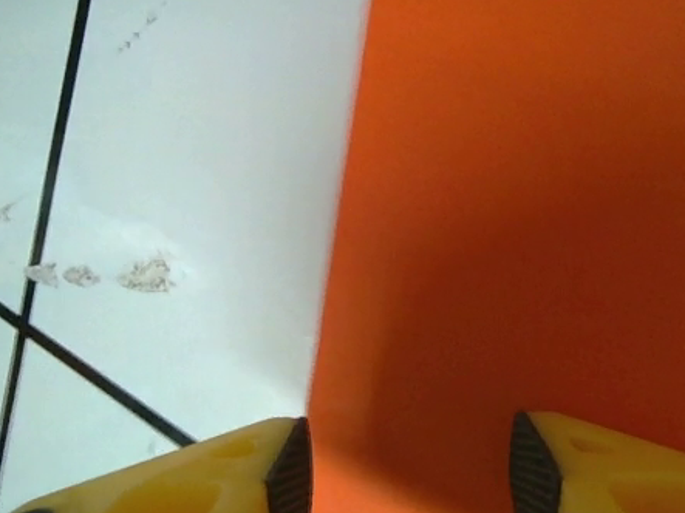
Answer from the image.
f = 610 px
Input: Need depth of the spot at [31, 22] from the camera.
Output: 0.143 meters
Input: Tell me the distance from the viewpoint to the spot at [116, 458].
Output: 0.149 meters
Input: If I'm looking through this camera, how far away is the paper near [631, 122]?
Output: 0.082 meters
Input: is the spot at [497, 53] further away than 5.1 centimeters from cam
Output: Yep
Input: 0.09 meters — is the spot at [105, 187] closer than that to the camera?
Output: Nope
